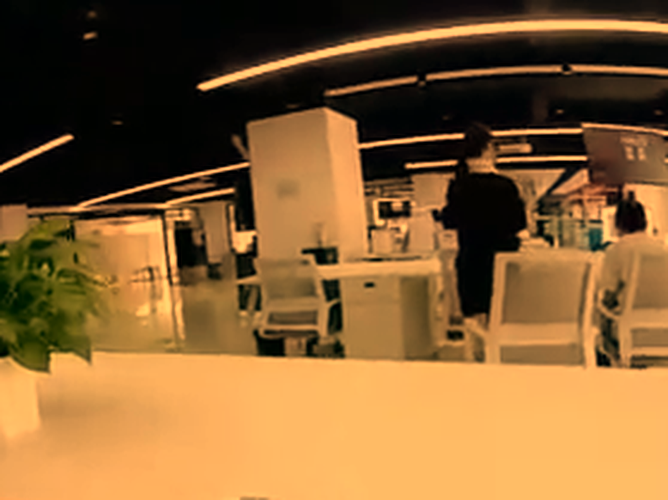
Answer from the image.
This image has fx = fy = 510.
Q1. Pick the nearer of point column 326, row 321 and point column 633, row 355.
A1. Point column 633, row 355.

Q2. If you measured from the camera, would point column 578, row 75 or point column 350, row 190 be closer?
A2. Point column 578, row 75.

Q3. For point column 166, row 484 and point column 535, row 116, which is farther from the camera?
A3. Point column 535, row 116.

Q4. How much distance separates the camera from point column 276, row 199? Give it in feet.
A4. ~18.7ft.

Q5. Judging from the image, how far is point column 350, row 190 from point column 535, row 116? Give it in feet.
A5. ~8.2ft.

